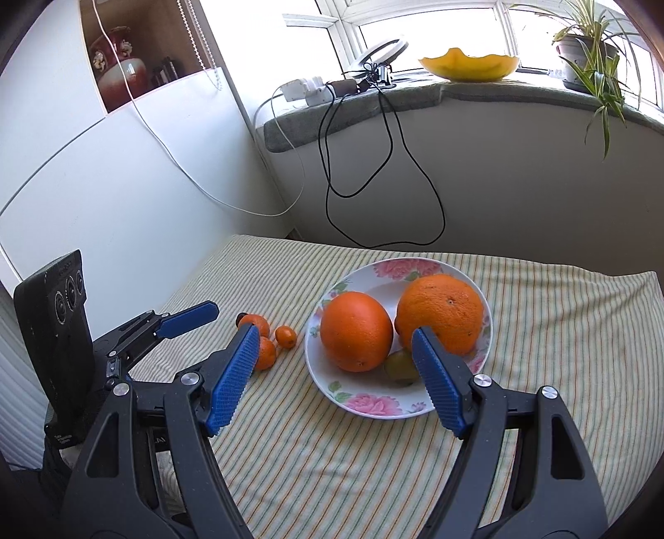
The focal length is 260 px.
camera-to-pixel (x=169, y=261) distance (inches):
17.8
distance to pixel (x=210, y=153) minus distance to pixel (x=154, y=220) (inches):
3.2
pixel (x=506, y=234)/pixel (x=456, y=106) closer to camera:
pixel (x=456, y=106)
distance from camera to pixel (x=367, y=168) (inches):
19.2
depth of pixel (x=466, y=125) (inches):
13.2
